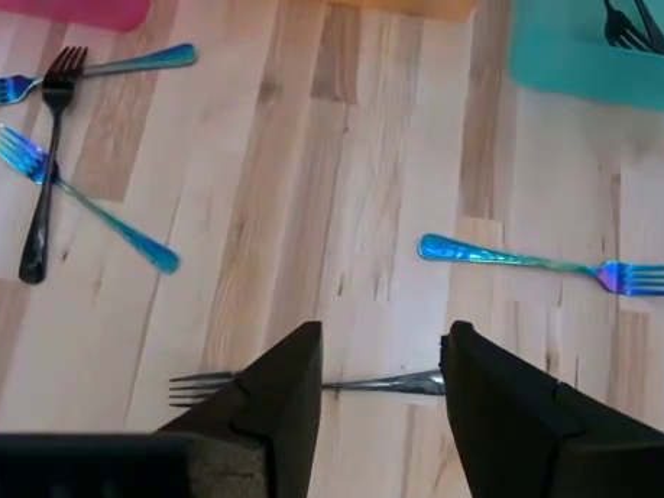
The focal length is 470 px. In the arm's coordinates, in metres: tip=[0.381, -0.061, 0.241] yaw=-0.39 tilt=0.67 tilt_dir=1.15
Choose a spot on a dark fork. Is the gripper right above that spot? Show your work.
Dark fork: at (346, 384)
Going straight down, the gripper lands at: (342, 389)
Offset right in the image ~ 0.004 m
Offset up in the image ~ 0.004 m
Image right, in the arm's axes = (cos(yaw), sin(yaw)) = (cos(-0.39), sin(-0.39)) = (0.925, -0.380)
Image up, in the arm's axes = (-sin(yaw), cos(yaw)) = (0.380, 0.925)
Move = offset right * image right + offset up * image up = 0.004 * (0.925, -0.380) + 0.004 * (0.380, 0.925) = (0.005, 0.002) m
New position = tip + move = (0.381, -0.061) + (0.005, 0.002) = (0.386, -0.059) m
Distance to move = sqrt(0.005**2 + 0.002**2) = 0.005 m
Lined up (within 0.02 m)? 0.005 < 0.02, so yes
